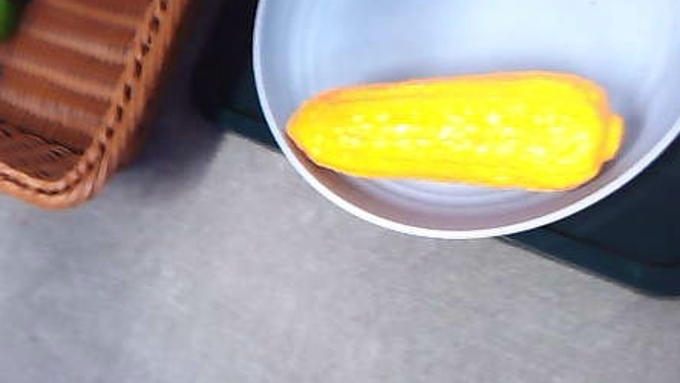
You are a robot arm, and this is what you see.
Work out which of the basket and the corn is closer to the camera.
The corn
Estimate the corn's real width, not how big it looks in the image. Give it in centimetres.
4.3cm
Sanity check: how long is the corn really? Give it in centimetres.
13.9cm
